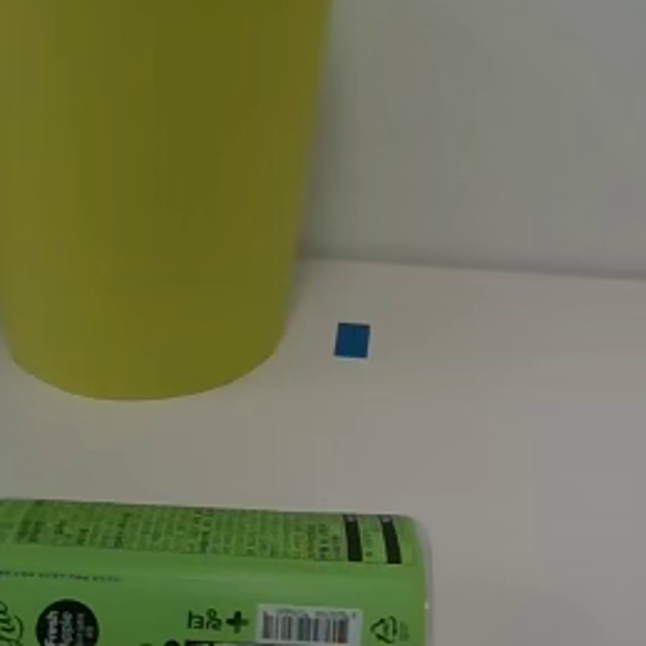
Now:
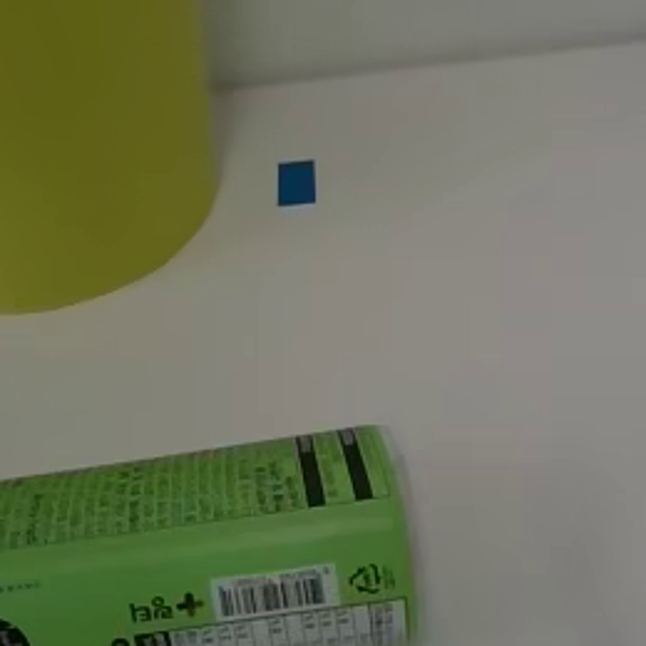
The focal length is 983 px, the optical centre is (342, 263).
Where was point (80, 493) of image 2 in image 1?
[162, 518]
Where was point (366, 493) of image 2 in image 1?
[396, 558]
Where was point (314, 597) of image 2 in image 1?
[339, 636]
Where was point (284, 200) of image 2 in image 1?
[339, 351]
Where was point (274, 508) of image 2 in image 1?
[320, 556]
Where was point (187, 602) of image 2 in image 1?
[235, 619]
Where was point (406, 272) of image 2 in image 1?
[438, 426]
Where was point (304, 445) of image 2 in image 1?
[349, 518]
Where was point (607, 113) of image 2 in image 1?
[628, 333]
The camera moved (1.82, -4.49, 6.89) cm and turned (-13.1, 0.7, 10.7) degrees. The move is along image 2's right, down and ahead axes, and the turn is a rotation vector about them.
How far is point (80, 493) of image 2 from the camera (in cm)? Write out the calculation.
Same point in image 1: (162, 518)
Lens distortion: small
Without the rotation = (162, 518) rotated by (13.1, -0.7, -10.7) degrees = (184, 318)
Disparity in y = 318 - 493 = -175 px
Pixels from centre = 318 - 263 = 55 px
Depth = (focal length * move down - pixels from centre * move ahead) / disparity = (983 * (-4.49) - 55 * 6.89) / (-175) = (-4413.67 - 378.95) / (-175) = -4792.62 / (-175) = 27.4 cm
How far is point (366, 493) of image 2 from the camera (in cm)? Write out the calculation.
Same point in image 1: (396, 558)
Lens distortion: small
Without the rotation = (396, 558) rotated by (13.1, -0.7, -10.7) degrees = (413, 313)
Disparity in y = 313 - 493 = -180 px
Pixels from centre = 313 - 263 = 50 px
Depth = (focal length * move down - pixels from centre * move ahead) / disparity = (983 * (-4.49) - 50 * 6.89) / (-180) = (-4413.67 - 344.5) / (-180) = -4758.17 / (-180) = 26.4 cm
